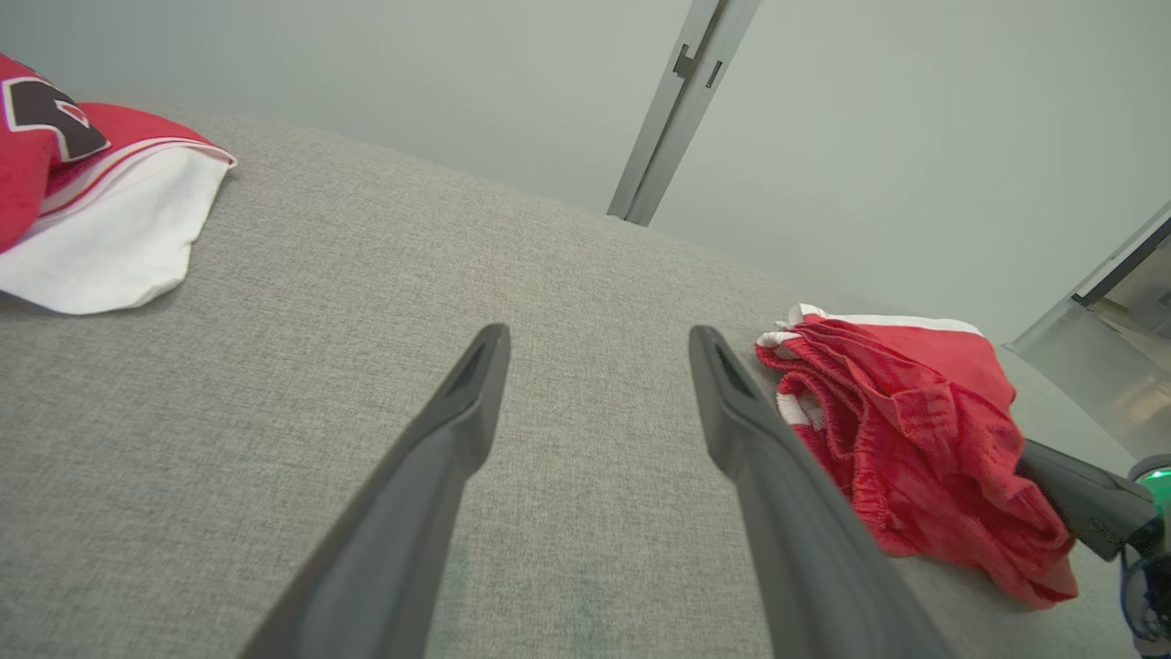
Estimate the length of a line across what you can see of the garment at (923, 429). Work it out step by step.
Physical size ≈ 16.6 cm
Edges: (838, 316), (1054, 603)
Apparent size = √((1054 - 838)² + (603 - 316)²) = 359 px
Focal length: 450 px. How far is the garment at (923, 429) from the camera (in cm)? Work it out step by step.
Depth = focal length · physical size / apparent size = 450 · 16.6 / 359 = 20.8 cm
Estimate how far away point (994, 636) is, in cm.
19.3
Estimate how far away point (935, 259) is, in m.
0.84
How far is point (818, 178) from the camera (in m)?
0.71
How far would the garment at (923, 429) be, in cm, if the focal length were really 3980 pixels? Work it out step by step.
Depth = focal length · physical size / apparent size = 3980 · 16.6 / 359 = 184.0 cm
